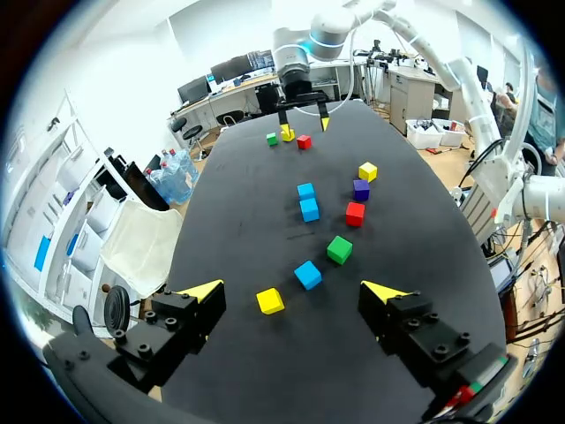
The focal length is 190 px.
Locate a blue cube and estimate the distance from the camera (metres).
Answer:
(308, 275), 0.266 metres

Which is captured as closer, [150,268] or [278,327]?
[278,327]

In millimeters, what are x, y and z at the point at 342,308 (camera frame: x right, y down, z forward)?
(78, 140, 249)

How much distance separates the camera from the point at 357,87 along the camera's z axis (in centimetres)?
219.9

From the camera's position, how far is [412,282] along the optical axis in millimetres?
242

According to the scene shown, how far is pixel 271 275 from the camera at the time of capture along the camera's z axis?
309 millimetres

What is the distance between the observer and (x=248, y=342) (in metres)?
0.24

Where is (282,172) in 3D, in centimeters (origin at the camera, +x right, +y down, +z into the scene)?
(-2.2, -11.3, 47.5)

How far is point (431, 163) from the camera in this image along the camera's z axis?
4.560 ft

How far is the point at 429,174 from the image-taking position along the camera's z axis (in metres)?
0.37

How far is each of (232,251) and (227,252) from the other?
0.040 feet

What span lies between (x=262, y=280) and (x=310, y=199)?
0.577ft

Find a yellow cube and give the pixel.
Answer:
(271, 301)

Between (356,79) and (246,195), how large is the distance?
2.85 meters

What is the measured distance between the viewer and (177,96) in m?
2.33

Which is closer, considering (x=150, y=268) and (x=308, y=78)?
(x=308, y=78)

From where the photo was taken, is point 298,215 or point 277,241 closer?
point 277,241

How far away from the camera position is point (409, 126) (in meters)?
1.51

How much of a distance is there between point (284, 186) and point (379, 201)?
8.64 inches
